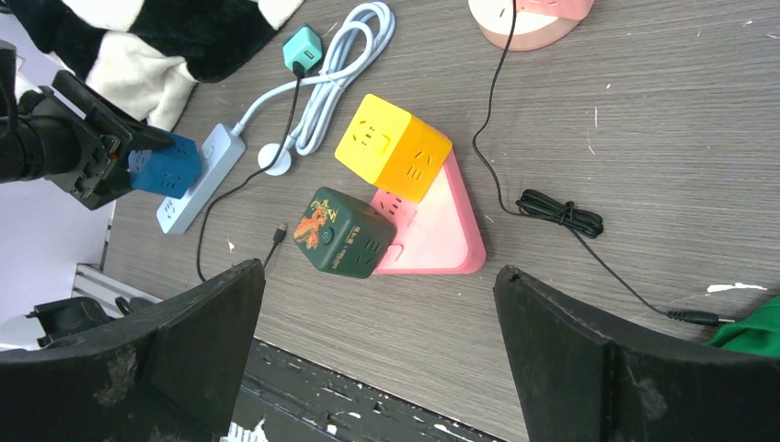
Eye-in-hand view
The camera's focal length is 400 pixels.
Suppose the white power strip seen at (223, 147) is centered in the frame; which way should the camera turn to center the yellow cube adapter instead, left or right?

right

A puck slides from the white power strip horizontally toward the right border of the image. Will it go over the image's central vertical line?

yes

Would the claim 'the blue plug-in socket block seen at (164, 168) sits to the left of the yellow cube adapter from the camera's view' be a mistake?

no

